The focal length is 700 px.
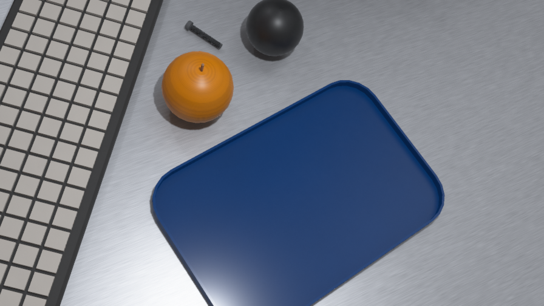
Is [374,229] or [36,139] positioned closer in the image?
[36,139]

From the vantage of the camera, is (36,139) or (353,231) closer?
(36,139)

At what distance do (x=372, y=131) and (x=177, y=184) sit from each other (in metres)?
0.201

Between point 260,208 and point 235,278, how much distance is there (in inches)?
2.71

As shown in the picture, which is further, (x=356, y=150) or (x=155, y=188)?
(x=356, y=150)

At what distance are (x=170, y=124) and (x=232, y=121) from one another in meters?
0.058

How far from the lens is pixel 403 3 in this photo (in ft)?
2.535

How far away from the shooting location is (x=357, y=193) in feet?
2.179

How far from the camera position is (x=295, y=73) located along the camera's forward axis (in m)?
0.707

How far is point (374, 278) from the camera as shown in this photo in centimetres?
63.6

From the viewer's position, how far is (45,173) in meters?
0.599

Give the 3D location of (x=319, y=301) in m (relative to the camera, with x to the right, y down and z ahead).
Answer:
(0.041, 0.130, 0.617)

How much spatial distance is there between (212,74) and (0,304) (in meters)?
0.255

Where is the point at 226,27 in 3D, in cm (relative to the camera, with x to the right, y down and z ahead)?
(-4.6, -12.8, 71.3)

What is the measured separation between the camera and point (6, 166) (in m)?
0.592

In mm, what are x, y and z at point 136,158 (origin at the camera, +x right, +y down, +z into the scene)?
(-122, 5, 636)

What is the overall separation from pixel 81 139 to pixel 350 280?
0.269 metres

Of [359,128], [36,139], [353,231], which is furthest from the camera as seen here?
[359,128]

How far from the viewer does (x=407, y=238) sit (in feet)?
2.125

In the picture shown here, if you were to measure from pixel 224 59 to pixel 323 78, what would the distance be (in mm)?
102

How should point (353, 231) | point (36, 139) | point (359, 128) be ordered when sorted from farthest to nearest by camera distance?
point (359, 128), point (353, 231), point (36, 139)

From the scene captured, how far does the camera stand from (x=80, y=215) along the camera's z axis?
0.591m

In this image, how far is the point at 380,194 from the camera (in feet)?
2.194
